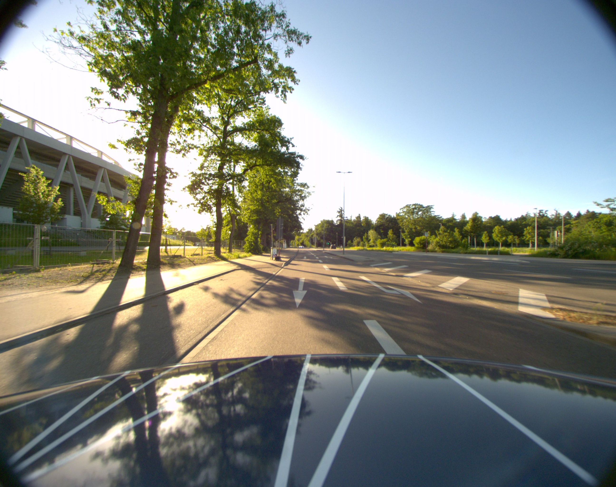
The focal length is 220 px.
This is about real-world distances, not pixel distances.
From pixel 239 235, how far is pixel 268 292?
57.4 m

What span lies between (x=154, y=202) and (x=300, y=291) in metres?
10.1

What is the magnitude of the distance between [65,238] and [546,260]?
6897 cm

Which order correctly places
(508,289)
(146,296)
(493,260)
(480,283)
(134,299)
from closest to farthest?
(134,299) → (146,296) → (508,289) → (480,283) → (493,260)

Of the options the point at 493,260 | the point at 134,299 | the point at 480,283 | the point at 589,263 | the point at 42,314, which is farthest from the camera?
the point at 493,260

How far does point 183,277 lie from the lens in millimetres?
9734

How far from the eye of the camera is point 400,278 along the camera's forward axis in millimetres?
10114

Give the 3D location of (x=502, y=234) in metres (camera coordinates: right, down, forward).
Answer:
(43.14, -2.64, 48.21)

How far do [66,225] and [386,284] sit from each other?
70461 mm

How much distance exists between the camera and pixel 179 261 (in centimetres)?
1537

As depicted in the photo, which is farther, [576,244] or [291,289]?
[576,244]

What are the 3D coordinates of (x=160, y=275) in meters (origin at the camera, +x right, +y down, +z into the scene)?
(-7.01, 1.40, 10.17)

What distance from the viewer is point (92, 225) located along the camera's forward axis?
53.1m

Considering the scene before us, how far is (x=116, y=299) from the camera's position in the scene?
594 cm

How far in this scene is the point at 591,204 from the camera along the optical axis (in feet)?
60.6

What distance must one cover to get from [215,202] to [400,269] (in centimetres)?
1834

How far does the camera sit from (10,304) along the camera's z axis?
5.18 m

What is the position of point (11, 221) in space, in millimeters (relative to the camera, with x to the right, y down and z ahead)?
(-54719, -4455, 39785)

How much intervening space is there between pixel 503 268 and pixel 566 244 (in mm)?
14165

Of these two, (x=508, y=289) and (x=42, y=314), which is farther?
(x=508, y=289)

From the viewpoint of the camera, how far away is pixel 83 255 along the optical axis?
60.6 feet

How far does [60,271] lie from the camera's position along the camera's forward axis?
9.97 meters

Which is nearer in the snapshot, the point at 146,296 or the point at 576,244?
the point at 146,296
